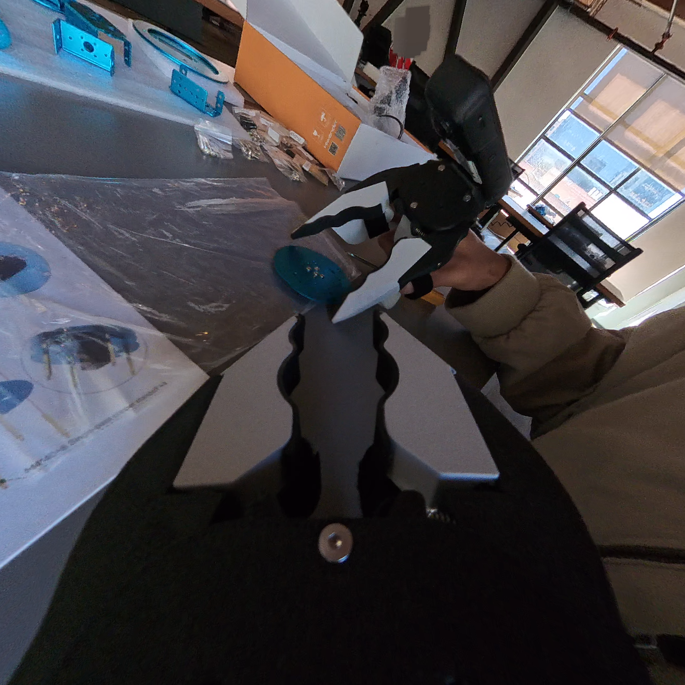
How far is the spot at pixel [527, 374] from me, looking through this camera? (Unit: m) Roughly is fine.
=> ~0.32m
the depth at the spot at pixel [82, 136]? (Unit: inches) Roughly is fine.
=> ~9in
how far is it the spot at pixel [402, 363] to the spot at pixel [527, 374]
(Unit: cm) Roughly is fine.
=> ~29cm
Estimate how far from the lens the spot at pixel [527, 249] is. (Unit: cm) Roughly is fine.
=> ~202cm
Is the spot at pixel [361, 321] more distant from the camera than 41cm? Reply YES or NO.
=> NO
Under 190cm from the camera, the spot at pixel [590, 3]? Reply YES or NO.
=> NO
